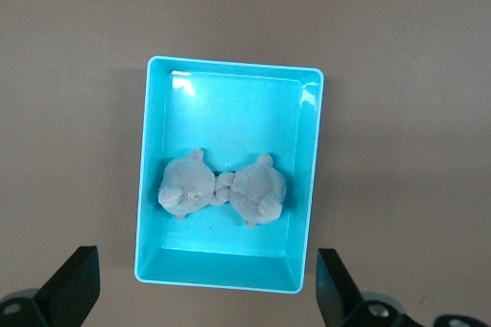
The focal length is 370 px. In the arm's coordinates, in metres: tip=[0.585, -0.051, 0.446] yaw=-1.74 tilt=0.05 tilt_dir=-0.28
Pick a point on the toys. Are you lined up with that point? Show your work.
Toys: at (223, 188)
Going straight down, the gripper lands at: (223, 158)
Error right in the image ≈ -0.002 m
Error up in the image ≈ -0.044 m
Image right, in the arm's axes = (cos(yaw), sin(yaw)) = (cos(-1.74), sin(-1.74)) = (-0.168, -0.986)
Image up, in the arm's axes = (-sin(yaw), cos(yaw)) = (0.986, -0.168)
Move = error right × image right + error up × image up = -0.002 × (-0.168, -0.986) + (-0.044) × (0.986, -0.168) = (-0.043, 0.009) m
Goal = tip + move = (0.585, -0.051) + (-0.043, 0.009) = (0.542, -0.042) m
Length of the move = √((-0.043)² + 0.009²) = 0.044 m
Lined up (within 0.02 m)? 0.044 ≥ 0.02, so no
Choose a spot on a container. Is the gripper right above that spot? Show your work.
Container: at (206, 278)
Going straight down, the gripper lands at: (223, 158)
Error right in the image ≈ -0.029 m
Error up in the image ≈ -0.170 m
Image right, in the arm's axes = (cos(yaw), sin(yaw)) = (cos(-1.74), sin(-1.74)) = (-0.168, -0.986)
Image up, in the arm's axes = (-sin(yaw), cos(yaw)) = (0.986, -0.168)
Move = error right × image right + error up × image up = -0.029 × (-0.168, -0.986) + (-0.170) × (0.986, -0.168) = (-0.163, 0.057) m
Goal = tip + move = (0.585, -0.051) + (-0.163, 0.057) = (0.422, 0.006) m
Length of the move = √((-0.163)² + 0.057²) = 0.173 m
Lined up (within 0.02 m)? 0.173 ≥ 0.02, so no
